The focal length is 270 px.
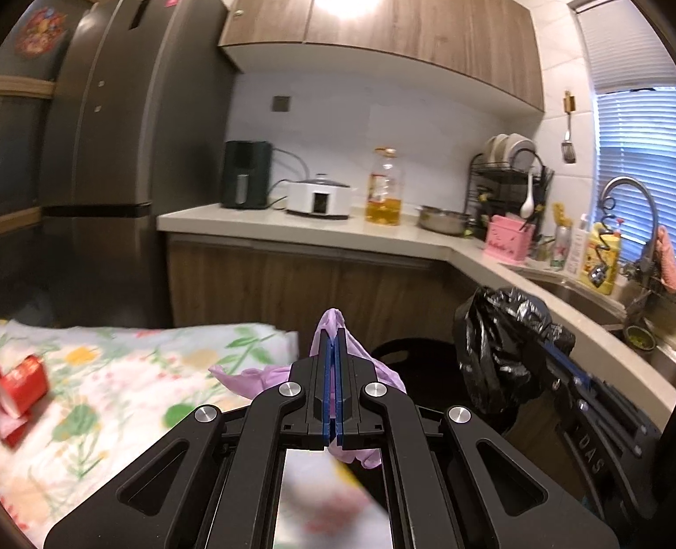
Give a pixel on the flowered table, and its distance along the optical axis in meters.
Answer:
(129, 387), 0.264 meters

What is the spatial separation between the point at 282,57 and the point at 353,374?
130.2 centimetres

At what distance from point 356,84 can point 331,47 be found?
356 mm

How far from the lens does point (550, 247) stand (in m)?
0.850

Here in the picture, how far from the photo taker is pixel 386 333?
91.7 cm

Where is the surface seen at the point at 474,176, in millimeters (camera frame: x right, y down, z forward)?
(741, -529, 1250)

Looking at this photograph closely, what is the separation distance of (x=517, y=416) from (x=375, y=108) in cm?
136.1

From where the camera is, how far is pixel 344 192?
102.7cm

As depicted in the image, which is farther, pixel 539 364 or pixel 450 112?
pixel 450 112

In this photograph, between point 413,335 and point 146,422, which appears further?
point 413,335

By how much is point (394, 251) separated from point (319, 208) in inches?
13.80

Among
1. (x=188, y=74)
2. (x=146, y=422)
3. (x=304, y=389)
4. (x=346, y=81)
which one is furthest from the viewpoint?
(x=346, y=81)

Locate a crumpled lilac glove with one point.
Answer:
[379, 374]

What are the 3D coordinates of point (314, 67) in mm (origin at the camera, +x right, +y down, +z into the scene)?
(-109, -986, 997)

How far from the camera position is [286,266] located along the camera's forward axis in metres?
0.826

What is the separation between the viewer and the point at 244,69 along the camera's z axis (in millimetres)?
1017

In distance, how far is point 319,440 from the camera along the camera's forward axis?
0.067 meters

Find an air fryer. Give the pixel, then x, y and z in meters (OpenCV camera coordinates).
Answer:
[246, 180], at (-0.369, -0.381, 0.994)

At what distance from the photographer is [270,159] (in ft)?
3.569

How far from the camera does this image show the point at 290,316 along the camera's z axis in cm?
87.9

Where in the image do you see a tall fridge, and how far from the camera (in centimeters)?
[116, 166], 56.2 centimeters
